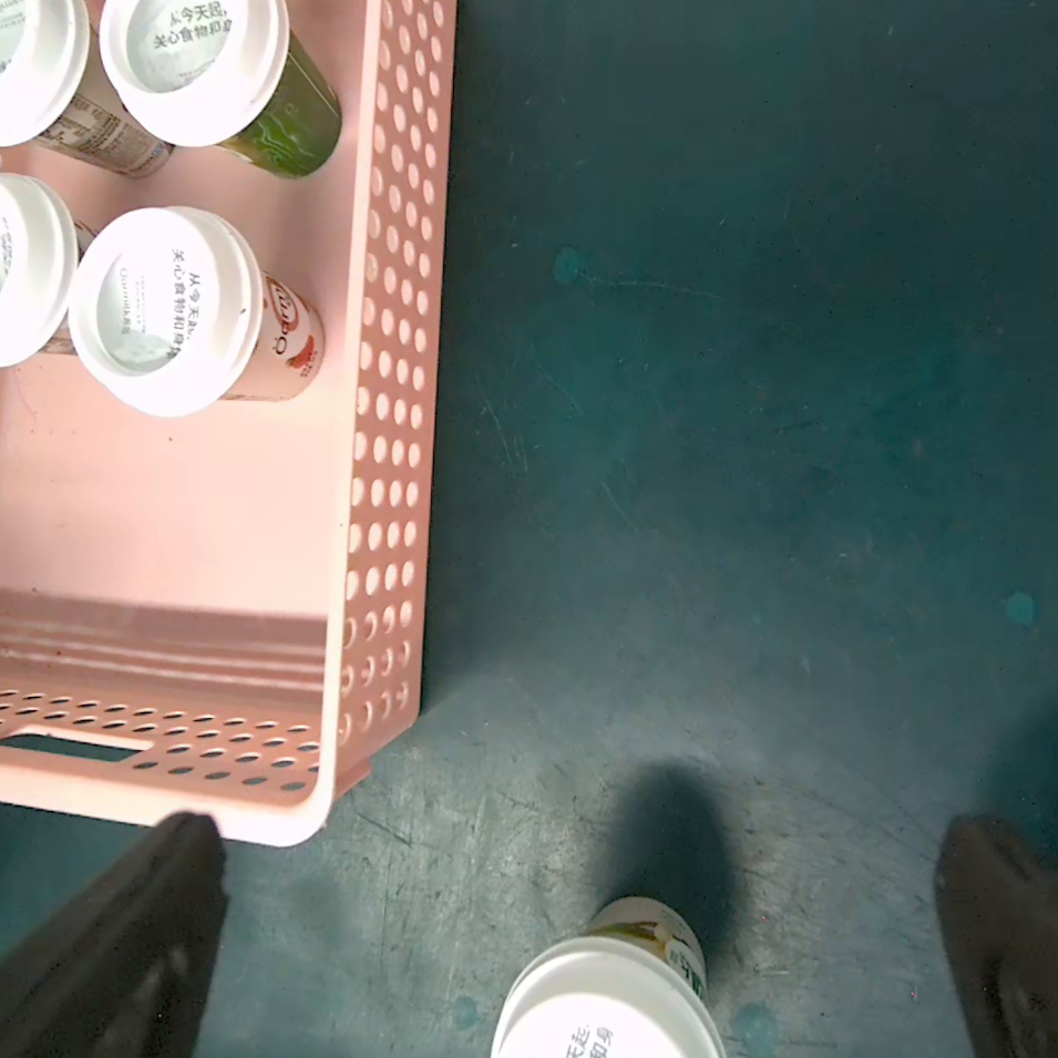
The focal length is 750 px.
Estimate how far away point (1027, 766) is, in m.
0.258
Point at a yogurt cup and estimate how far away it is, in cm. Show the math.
Location: (606, 1041)
Edges: (503, 1007), (706, 1007)
Span in pixels = 706 − 503 = 203 px
Actual span ≈ 5.9 cm
Depth = focal length × actual span / span in pixels = 750 × 5.9 / 203 = 21.8 cm
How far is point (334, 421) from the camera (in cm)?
33.6
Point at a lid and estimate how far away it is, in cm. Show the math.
Location: (193, 17)
Edges: (106, 5), (278, 77)
Span in pixels = √((278 − 106)² + (77 − 5)²) = 186 px
Actual span ≈ 7.3 cm
Depth = focal length × actual span / span in pixels = 750 × 7.3 / 186 = 29.4 cm
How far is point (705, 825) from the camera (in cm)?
28.1
